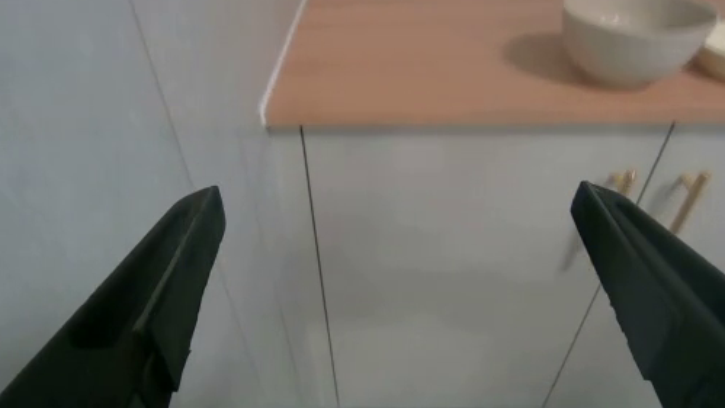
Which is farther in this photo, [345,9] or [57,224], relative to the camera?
[345,9]

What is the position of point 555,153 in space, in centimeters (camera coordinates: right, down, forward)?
(21.0, -5.5, 50.9)

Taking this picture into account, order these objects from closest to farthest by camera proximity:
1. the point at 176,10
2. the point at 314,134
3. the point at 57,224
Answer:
the point at 57,224 → the point at 176,10 → the point at 314,134

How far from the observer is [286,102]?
18.52 inches

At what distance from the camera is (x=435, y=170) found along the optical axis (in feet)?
1.731

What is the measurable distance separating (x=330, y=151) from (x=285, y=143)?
4.9 cm

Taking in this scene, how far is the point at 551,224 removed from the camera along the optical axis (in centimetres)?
58.1

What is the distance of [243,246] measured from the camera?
0.402 m

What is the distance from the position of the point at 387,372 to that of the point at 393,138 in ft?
1.622

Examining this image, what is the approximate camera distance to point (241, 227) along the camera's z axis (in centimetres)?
39.6

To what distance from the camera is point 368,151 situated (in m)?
0.512

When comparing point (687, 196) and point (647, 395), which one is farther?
point (647, 395)

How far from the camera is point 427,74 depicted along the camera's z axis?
52.1 centimetres

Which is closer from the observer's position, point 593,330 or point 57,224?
point 57,224

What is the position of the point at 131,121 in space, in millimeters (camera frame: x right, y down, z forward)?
(-104, -37, 215)

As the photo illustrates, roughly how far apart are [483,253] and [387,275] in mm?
133

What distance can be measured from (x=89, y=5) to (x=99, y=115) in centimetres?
4.2

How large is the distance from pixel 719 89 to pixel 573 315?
365mm

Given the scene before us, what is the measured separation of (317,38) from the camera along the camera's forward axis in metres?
0.605

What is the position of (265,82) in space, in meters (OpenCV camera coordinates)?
(-0.096, -0.121, 0.476)

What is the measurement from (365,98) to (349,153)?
65mm

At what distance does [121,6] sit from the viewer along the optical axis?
207mm

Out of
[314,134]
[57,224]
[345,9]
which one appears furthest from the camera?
[345,9]
